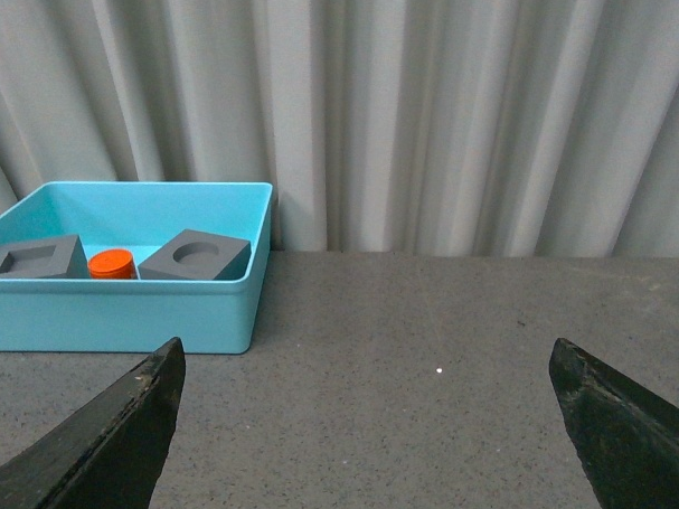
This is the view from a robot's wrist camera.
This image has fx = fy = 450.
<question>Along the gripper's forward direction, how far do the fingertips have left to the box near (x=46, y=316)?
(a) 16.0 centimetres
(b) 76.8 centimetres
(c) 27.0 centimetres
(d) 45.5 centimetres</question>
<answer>(c)</answer>
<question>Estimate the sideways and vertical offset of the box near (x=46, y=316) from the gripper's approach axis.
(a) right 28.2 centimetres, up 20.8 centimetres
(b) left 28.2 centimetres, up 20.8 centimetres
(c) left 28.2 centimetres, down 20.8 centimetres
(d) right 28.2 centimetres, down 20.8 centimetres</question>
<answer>(c)</answer>
